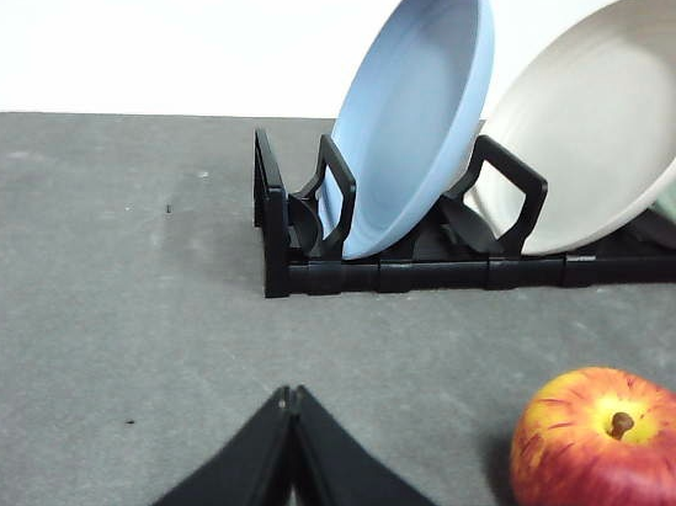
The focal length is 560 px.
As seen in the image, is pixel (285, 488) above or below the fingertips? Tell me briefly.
In the image, pixel (285, 488) is below the fingertips.
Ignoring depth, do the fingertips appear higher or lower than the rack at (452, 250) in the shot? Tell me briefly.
In the shot, the fingertips appear lower than the rack at (452, 250).
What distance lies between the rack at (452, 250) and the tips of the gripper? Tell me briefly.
I'd put it at 13.1 in.
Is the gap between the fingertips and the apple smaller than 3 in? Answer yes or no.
no
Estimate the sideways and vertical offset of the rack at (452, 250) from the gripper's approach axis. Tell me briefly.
Move 4.9 in to the right and 2.0 in down.
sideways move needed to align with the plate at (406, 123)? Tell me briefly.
For the plate at (406, 123): 3.3 in to the right.
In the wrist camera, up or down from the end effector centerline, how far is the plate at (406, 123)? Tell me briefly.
Roughly 1.7 in up.
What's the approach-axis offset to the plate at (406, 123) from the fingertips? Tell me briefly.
Looks like 12.1 in.
